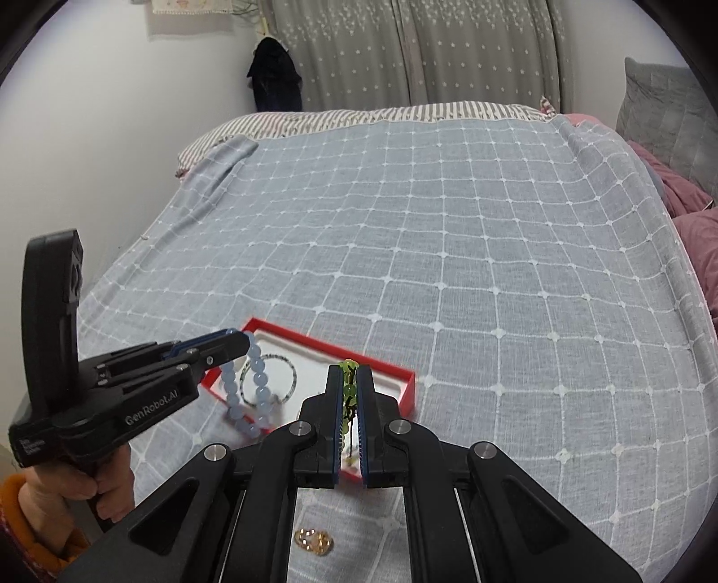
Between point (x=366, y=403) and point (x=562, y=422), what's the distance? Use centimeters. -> My estimate is 22.4 centimeters.
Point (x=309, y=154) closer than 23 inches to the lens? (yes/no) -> No.
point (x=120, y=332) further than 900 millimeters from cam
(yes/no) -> No.
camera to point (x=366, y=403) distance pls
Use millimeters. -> Estimated at 91 millimeters.
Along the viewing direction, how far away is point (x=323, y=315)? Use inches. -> Roughly 13.4 inches from the viewpoint.
